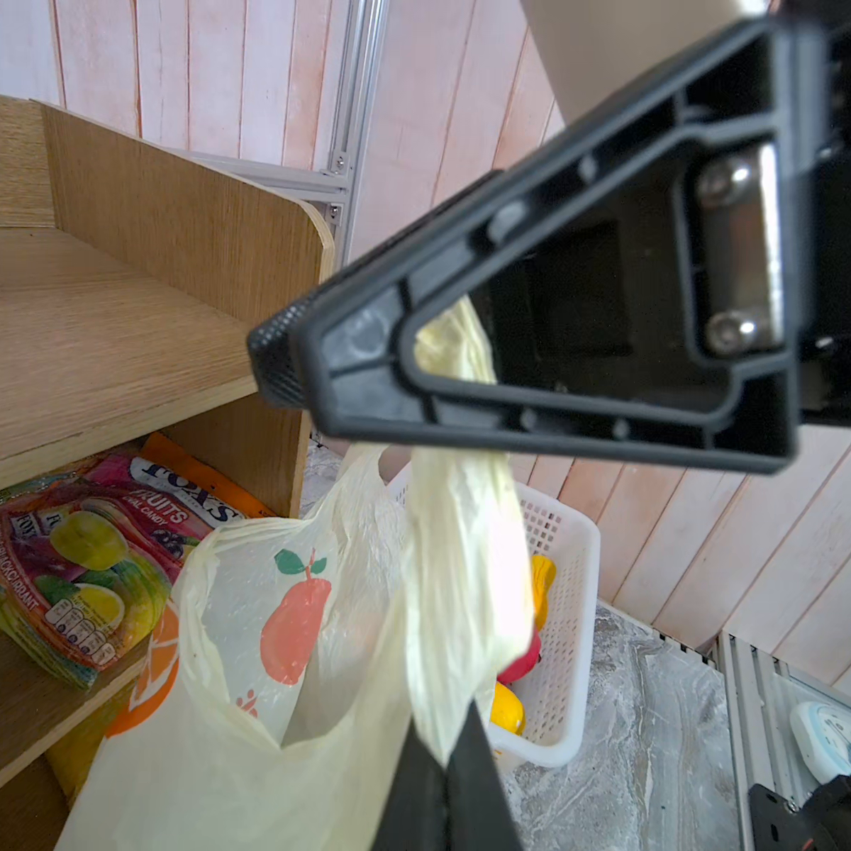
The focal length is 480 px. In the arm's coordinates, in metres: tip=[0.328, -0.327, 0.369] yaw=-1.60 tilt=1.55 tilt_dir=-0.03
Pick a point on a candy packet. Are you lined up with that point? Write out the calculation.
Candy packet: at (85, 561)
Spot straight below the gripper: (402, 825)
Gap right in the picture ≈ -0.178 m
Gap up in the picture ≈ 0.156 m
Picture right, in the arm's axes = (cos(yaw), sin(yaw)) = (cos(-1.60), sin(-1.60)) = (-0.029, -1.000)
Picture up, in the arm's axes = (-sin(yaw), cos(yaw)) = (1.000, -0.029)
Move = gap right * picture right + gap up * picture up = -0.178 * (-0.029, -1.000) + 0.156 * (1.000, -0.029) = (0.161, 0.173) m
New position = tip + move = (0.328, -0.327) + (0.161, 0.173) = (0.489, -0.154) m
Length of the move = sqrt(0.161^2 + 0.173^2) = 0.236 m
Lined up (within 0.02 m)? 0.236 >= 0.02, so no
